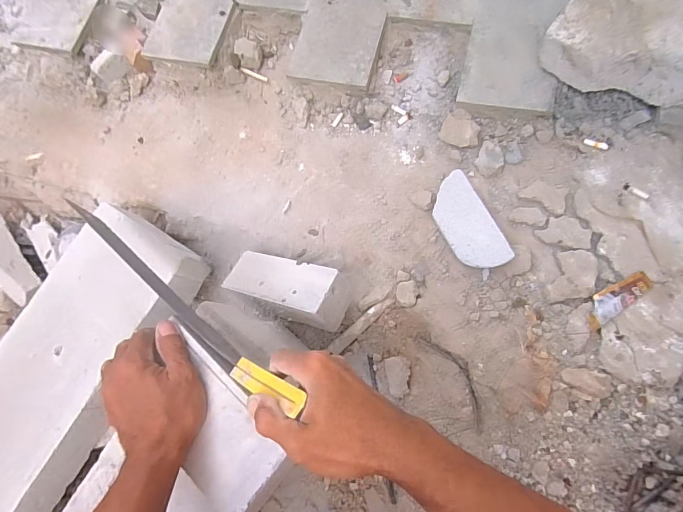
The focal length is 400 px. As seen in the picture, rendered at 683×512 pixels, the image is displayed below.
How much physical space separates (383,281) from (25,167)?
0.740 m

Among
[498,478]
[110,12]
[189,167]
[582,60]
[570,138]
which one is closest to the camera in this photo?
[498,478]

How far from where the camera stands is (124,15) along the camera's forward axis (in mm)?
839

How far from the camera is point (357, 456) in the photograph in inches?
11.32

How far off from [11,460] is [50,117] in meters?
0.625

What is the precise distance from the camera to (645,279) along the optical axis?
500mm

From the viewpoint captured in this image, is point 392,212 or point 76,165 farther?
point 76,165

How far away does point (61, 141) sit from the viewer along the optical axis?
83.4 cm

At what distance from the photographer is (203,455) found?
0.410 meters

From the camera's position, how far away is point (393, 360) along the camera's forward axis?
22.96 inches

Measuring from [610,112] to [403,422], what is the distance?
564 mm

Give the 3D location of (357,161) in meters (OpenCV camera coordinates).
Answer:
(0.030, -0.161, 0.673)

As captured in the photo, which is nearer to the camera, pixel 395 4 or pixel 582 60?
pixel 582 60

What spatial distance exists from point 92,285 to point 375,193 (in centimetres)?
45.2

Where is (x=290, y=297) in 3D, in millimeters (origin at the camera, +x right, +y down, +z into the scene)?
(-68, 59, 565)

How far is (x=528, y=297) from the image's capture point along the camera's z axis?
548 mm

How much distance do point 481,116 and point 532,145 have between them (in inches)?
3.69

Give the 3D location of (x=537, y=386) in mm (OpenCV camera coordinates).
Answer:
(263, 176, 505)

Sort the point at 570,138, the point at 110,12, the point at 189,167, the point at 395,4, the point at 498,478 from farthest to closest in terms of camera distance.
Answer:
1. the point at 110,12
2. the point at 189,167
3. the point at 395,4
4. the point at 570,138
5. the point at 498,478

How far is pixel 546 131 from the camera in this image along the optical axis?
0.592 m

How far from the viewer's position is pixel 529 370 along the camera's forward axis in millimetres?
513

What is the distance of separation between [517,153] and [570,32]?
17.2cm

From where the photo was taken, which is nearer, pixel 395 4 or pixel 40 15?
pixel 395 4
